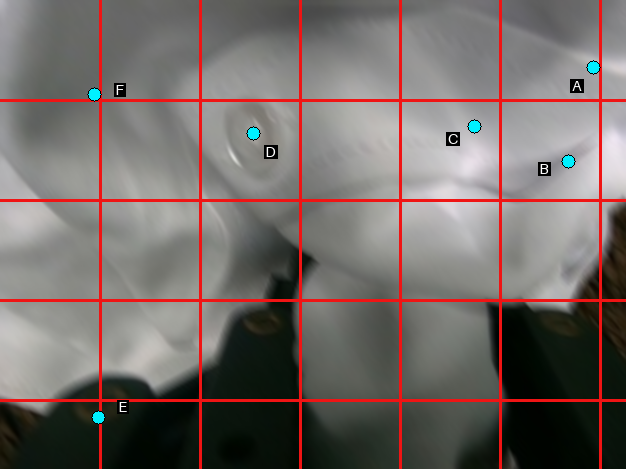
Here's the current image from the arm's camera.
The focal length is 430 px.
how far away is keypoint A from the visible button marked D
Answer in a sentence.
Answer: It's about 2 in.
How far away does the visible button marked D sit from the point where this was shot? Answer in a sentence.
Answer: That's 3 in.
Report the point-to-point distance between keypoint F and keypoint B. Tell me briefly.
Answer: approx 4 in
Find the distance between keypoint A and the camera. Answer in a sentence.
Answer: Keypoint A sits about 3 in away.
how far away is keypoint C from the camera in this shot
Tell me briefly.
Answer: About 3 in.
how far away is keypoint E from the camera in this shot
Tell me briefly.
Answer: Around 2 in.
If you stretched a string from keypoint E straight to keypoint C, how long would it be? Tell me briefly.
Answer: Estimated: 3 in.
